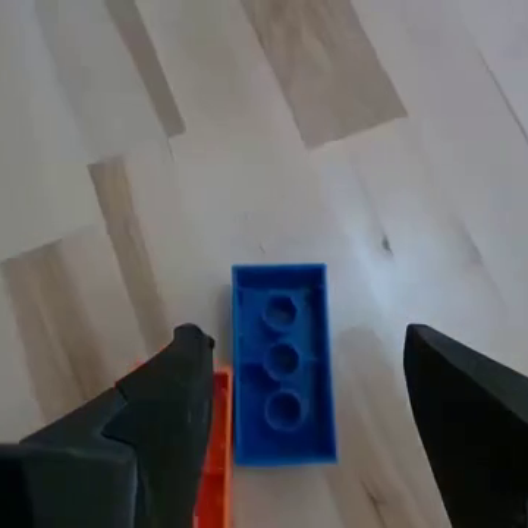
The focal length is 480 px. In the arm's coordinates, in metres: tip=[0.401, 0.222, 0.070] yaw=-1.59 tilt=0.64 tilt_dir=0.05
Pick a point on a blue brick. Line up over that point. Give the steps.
Blue brick: at (282, 364)
Where the gripper would land: (298, 364)
Gap right in the picture ≈ -0.005 m
Gap up in the picture ≈ 0.001 m
Picture right, in the arm's axes = (cos(yaw), sin(yaw)) = (cos(-1.59), sin(-1.59)) = (-0.019, -1.000)
Picture up, in the arm's axes = (-sin(yaw), cos(yaw)) = (1.000, -0.019)
Move = gap right * picture right + gap up * picture up = -0.005 * (-0.019, -1.000) + 0.001 * (1.000, -0.019) = (0.001, 0.005) m
New position = tip + move = (0.401, 0.222) + (0.001, 0.005) = (0.402, 0.227) m
Length of the move = sqrt(0.001^2 + 0.005^2) = 0.005 m
Already lined up (within 0.02 m)? 0.005 < 0.02, so yes
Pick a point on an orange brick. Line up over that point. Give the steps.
Orange brick: at (220, 442)
Where the gripper would land: (298, 364)
Gap right in the picture ≈ -0.026 m
Gap up in the picture ≈ -0.024 m
Picture right, in the arm's axes = (cos(yaw), sin(yaw)) = (cos(-1.59), sin(-1.59)) = (-0.019, -1.000)
Picture up, in the arm's axes = (-sin(yaw), cos(yaw)) = (1.000, -0.019)
Move = gap right * picture right + gap up * picture up = -0.026 * (-0.019, -1.000) + (-0.024) * (1.000, -0.019) = (-0.024, 0.026) m
New position = tip + move = (0.401, 0.222) + (-0.024, 0.026) = (0.377, 0.248) m
Length of the move = sqrt((-0.024)^2 + 0.026^2) = 0.035 m
Already lined up (within 0.02 m)? 0.035 >= 0.02, so no
